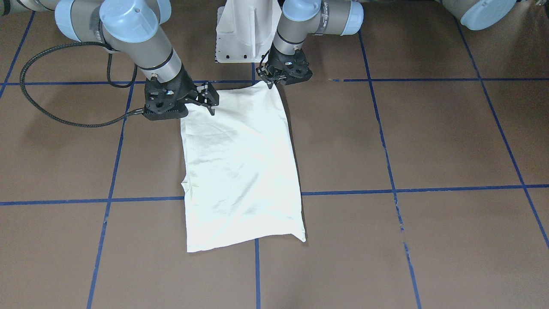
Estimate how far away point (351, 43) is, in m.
1.089
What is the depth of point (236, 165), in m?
0.871
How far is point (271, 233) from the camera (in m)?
0.780
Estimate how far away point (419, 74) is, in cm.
104.4
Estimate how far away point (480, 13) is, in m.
0.727
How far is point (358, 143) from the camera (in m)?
0.919
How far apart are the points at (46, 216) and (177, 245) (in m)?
0.362
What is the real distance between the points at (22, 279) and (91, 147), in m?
0.368
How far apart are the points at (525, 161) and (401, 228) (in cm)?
48.2
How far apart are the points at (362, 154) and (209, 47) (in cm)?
64.7
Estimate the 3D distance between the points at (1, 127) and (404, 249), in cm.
121.0
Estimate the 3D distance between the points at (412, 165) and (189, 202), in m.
0.658
